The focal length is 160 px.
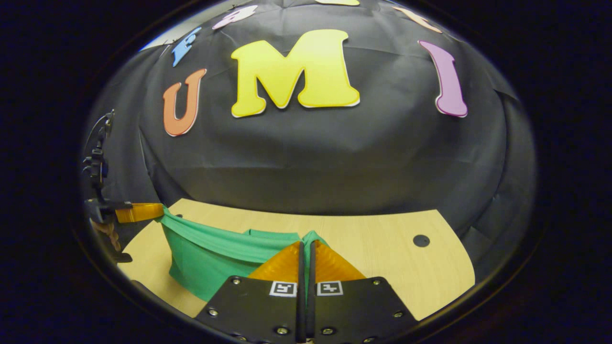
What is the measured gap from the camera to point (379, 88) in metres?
0.278

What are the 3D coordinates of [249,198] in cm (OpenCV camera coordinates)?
(-19.6, 8.7, 48.8)

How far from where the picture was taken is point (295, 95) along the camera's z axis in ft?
1.074

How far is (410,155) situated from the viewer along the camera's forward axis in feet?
1.094

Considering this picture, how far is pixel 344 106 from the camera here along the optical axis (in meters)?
0.317

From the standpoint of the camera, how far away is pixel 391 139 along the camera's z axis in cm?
32.5

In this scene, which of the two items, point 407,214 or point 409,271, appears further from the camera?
point 407,214

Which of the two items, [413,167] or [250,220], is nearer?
[413,167]

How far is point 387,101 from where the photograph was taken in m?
0.285

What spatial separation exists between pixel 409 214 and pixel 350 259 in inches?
10.82

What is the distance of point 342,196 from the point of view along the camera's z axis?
0.431 m

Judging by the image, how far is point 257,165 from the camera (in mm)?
419

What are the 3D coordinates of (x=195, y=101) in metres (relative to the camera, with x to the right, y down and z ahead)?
(-0.392, -0.299, 0.364)

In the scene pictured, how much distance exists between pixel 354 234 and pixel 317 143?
288mm

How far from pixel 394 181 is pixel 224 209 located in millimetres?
587

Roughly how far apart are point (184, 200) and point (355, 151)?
30.03 inches

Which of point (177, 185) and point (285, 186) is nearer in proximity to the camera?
point (285, 186)
